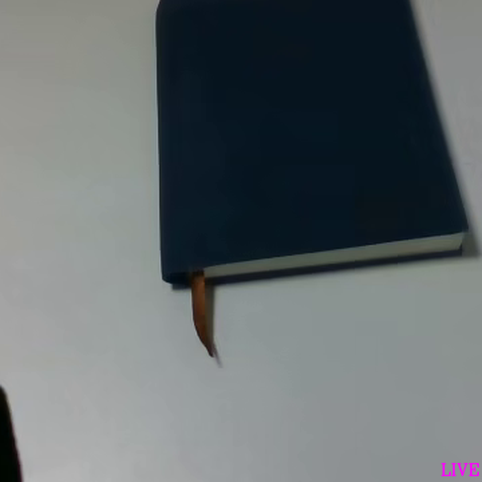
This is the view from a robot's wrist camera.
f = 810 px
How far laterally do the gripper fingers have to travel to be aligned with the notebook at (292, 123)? left 1.6 cm
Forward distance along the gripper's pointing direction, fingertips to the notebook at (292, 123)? 33.5 cm
